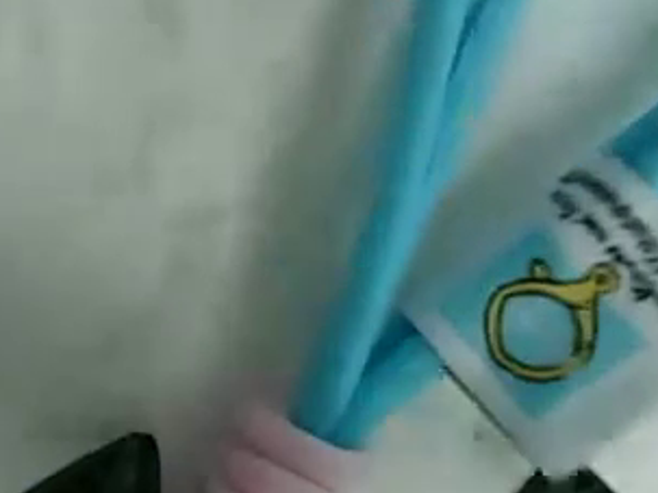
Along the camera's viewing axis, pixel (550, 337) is 13cm out.
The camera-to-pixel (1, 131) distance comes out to 14cm.
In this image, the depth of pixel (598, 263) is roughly 13cm.
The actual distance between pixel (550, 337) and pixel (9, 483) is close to 8cm.
